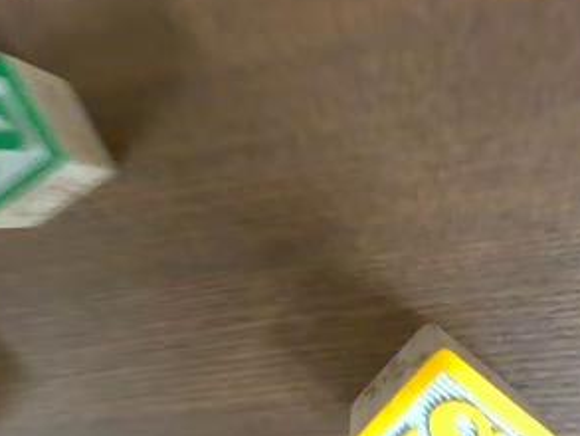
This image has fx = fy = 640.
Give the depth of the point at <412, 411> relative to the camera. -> 133 mm.
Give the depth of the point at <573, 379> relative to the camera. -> 160 mm.
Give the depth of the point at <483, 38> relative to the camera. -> 162 mm.
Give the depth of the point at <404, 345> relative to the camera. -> 162 mm.
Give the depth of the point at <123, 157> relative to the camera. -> 172 mm.
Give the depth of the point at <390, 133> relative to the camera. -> 164 mm.
